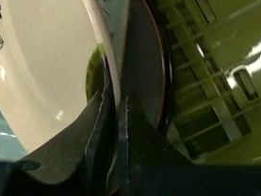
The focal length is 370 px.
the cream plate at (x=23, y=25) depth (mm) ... 199
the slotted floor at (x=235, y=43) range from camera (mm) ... 267
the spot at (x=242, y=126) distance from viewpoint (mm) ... 271
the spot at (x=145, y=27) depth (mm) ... 245
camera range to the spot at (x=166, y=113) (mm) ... 249
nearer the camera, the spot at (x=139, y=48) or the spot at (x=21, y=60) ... spot at (x=21, y=60)
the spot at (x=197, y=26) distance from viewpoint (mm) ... 274
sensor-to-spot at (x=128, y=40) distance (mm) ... 248
